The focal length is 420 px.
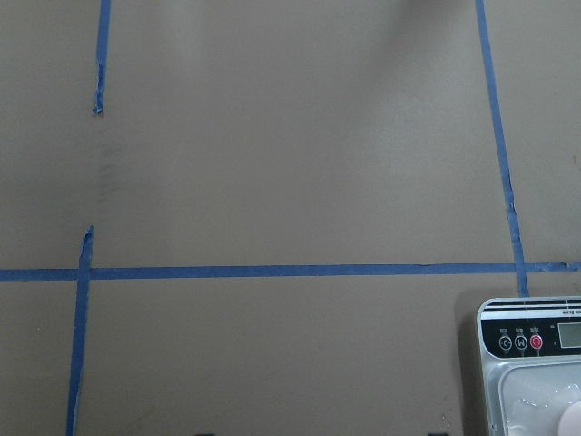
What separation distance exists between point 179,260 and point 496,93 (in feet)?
1.20

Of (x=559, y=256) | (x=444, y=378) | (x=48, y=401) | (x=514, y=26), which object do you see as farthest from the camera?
(x=514, y=26)

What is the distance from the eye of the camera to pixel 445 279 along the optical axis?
39.5 centimetres

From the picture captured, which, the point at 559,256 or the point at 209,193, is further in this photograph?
the point at 559,256

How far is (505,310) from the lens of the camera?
0.37 meters

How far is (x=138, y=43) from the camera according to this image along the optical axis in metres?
0.41

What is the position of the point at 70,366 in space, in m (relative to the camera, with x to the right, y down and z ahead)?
(-0.179, 0.119, 0.342)

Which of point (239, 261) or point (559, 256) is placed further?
point (559, 256)

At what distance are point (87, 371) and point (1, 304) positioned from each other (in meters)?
0.09

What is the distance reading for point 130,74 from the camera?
402 millimetres

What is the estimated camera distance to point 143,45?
1.345 ft

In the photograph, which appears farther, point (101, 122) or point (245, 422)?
point (101, 122)

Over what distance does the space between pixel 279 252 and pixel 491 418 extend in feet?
0.74

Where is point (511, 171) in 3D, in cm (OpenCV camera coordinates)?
(22.3, -5.0, 42.8)

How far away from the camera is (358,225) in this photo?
0.40 meters

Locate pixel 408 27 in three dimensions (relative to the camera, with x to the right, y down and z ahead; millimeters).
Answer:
(125, -206, 450)

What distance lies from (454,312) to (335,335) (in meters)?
0.11

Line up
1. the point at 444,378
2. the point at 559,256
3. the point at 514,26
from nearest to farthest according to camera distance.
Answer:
the point at 444,378
the point at 559,256
the point at 514,26

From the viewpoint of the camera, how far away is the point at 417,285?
391 mm

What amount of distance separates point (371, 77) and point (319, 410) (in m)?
0.32

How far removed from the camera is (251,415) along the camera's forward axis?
350 millimetres

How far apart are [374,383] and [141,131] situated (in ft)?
1.01

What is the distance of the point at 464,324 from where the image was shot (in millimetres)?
388
